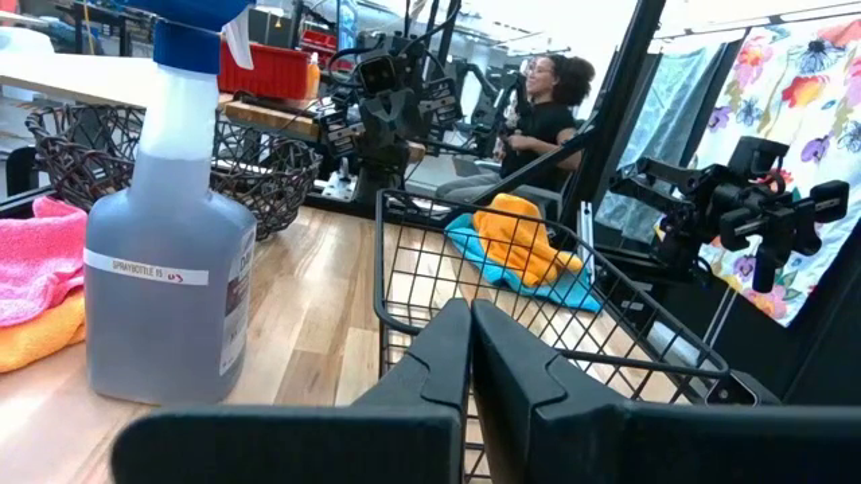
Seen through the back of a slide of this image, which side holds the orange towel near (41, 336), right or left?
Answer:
right
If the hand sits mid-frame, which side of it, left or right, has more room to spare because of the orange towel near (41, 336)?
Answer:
right
